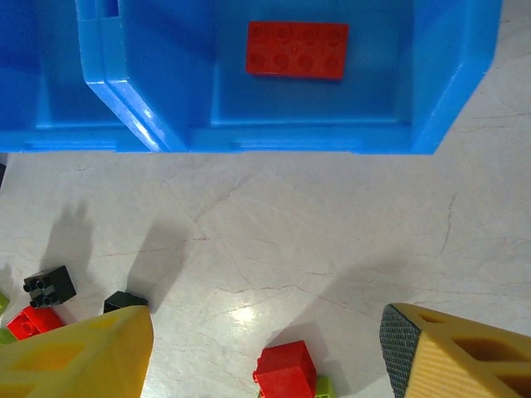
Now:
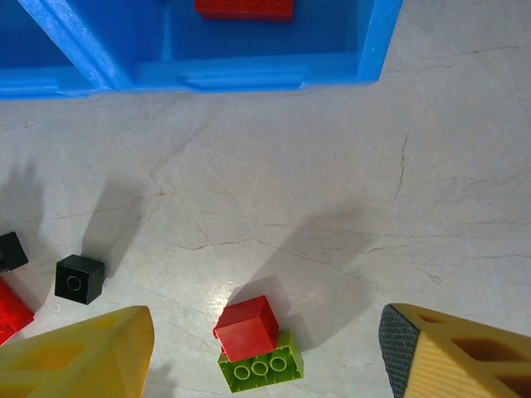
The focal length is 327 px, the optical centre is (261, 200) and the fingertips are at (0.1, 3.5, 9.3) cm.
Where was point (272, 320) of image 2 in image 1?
[310, 364]
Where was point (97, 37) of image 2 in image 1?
[157, 113]
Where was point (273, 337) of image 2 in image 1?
[311, 382]
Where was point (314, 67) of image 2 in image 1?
[367, 137]
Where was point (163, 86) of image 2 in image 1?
[215, 150]
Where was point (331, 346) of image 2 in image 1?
[369, 393]
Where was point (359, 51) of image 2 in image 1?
[417, 128]
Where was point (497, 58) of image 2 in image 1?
out of view
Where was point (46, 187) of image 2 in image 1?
[95, 227]
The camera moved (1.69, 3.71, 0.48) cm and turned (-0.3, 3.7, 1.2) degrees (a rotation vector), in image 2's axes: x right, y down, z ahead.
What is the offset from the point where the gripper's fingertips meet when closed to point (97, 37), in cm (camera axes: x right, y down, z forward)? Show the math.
Same point in image 1: (157, 113)
Lens distortion: small
Without the rotation = (157, 113) rotated by (0.3, -3.7, -1.2) degrees = (131, 112)
Disparity in y = 112 - 37 = 75 px
Pixels from centre = 112 - 200 = -88 px
Depth = (focal length · move down - pixels from centre · move ahead) / disparity = (327 · 3.71 - (-88) · 0.48) / 75 = (1213.17 - (-42.24)) / 75 = 1255.41 / 75 = 16.7 cm
Right of the camera = (x - centre x) · depth / focal length = (97 - 261) · 16.7 / 327 = -8.4 cm
Down from the camera = (y - centre y) · depth / focal length = (37 - 200) · 16.7 / 327 = -8.3 cm
Offset = (right, down, depth) - fingertips = (-8.4, -8.3, 16.7) - (0.1, 3.5, 9.3) = (-8.5, -11.8, 7.4) cm
Would the fingertips close on that exact spot? no
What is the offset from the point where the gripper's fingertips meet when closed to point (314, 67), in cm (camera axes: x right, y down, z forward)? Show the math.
Same point in image 1: (367, 137)
Lens distortion: small
Without the rotation = (367, 137) rotated by (0.3, -3.7, -1.2) degrees = (343, 134)
Disparity in y = 134 - 67 = 67 px
Pixels from centre = 134 - 200 = -66 px
Depth = (focal length · move down - pixels from centre · move ahead) / disparity = (327 · 3.71 - (-66) · 0.48) / 67 = (1213.17 - (-31.68)) / 67 = 1244.85 / 67 = 18.6 cm
Right of the camera = (x - centre x) · depth / focal length = (314 - 261) · 18.6 / 327 = 3.0 cm
Down from the camera = (y - centre y) · depth / focal length = (67 - 200) · 18.6 / 327 = -7.6 cm
Offset = (right, down, depth) - fingertips = (3.0, -7.6, 18.6) - (0.1, 3.5, 9.3) = (2.9, -11.1, 9.3) cm
Would the fingertips close on that exact spot? no
